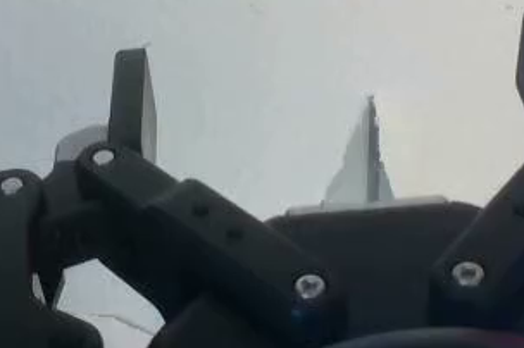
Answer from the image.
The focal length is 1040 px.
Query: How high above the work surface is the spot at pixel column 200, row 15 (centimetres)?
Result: It's 0.0 cm up.
